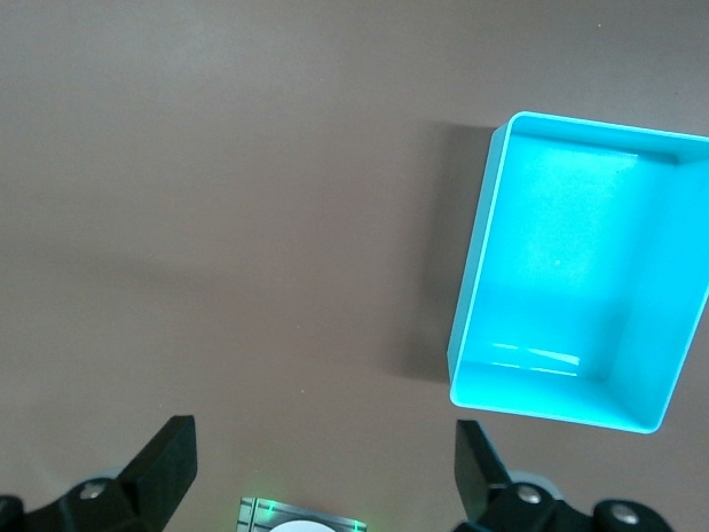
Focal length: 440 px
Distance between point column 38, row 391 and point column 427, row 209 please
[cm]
61.6
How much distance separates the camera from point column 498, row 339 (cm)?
57.6
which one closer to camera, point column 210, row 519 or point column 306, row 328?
point column 306, row 328
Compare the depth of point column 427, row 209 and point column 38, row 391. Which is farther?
point column 38, row 391
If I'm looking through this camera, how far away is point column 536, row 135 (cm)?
51.0
